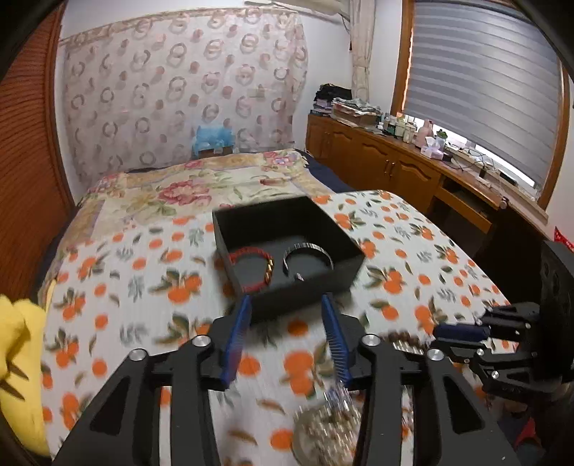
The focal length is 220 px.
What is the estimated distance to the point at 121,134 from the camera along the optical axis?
52.35 inches

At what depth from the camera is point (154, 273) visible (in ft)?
0.772

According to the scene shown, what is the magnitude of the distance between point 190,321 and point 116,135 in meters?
2.042

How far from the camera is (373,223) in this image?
36.5 cm

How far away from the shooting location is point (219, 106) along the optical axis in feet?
5.378

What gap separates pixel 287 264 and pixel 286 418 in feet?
0.577

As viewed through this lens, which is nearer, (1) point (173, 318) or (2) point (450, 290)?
(1) point (173, 318)

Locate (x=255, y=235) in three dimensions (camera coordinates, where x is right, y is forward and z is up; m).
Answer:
(-0.041, 0.287, 0.011)

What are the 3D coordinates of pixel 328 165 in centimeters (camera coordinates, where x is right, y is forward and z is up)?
(39.9, 198.4, 74.4)

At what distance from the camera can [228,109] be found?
5.545ft

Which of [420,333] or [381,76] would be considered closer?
[420,333]

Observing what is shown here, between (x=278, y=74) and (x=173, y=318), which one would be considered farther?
(x=278, y=74)

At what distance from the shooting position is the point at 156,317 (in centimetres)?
19.3

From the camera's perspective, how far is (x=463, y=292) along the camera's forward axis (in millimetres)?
255

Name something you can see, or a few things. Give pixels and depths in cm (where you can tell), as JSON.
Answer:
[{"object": "silver bangle", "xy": [309, 256]}, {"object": "black open box", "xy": [344, 247], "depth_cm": 23.9}, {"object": "floral quilt", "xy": [172, 194], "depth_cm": 95.0}, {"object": "yellow cloth", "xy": [18, 341]}, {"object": "red cord bracelet", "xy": [251, 264]}]

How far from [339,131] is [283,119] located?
1.904 ft

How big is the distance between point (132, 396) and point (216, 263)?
0.221 m

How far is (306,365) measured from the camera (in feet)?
0.582
